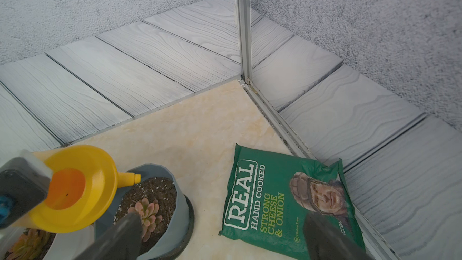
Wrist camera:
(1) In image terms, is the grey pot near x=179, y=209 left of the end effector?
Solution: Yes.
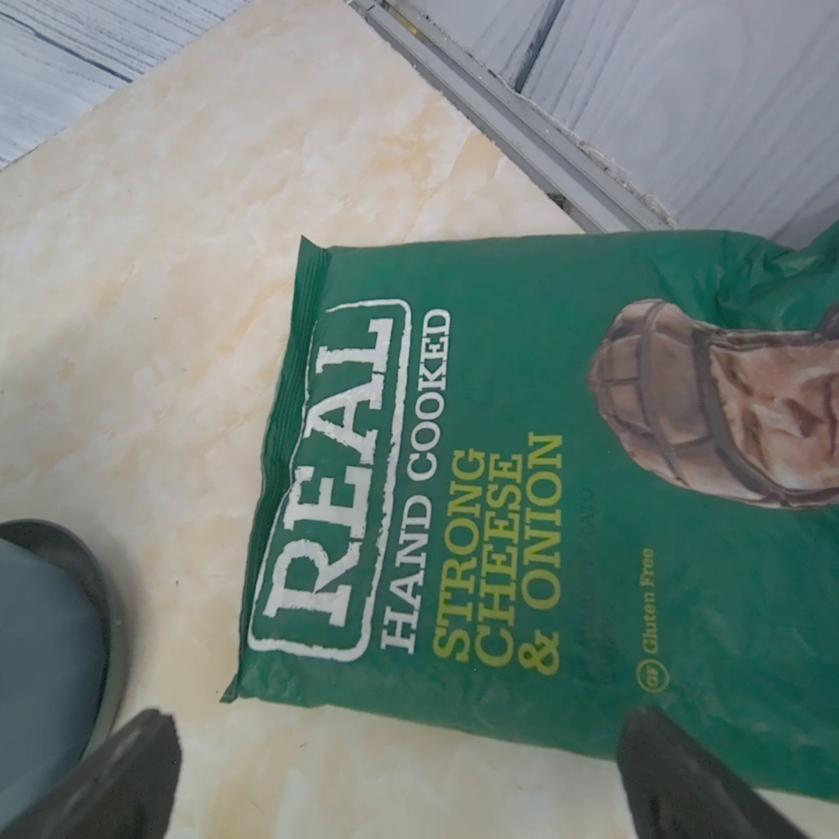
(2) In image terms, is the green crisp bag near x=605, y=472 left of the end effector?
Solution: No.
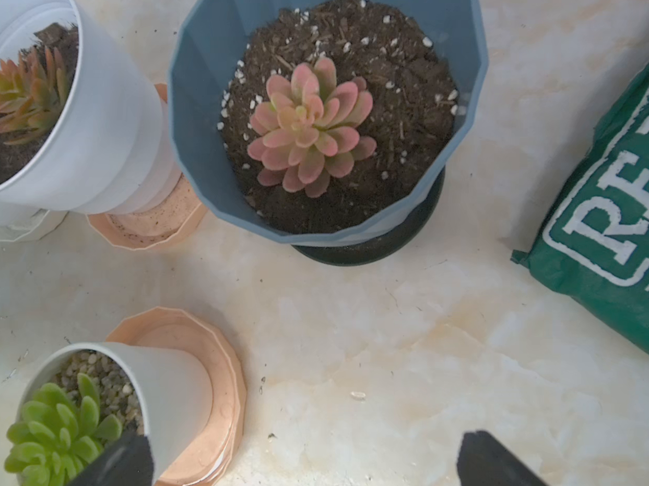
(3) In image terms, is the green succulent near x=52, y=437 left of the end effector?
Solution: Yes.
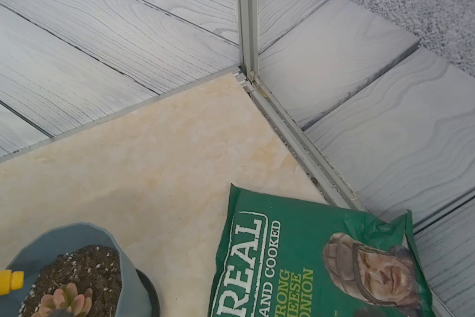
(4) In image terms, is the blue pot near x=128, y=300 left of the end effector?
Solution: Yes.
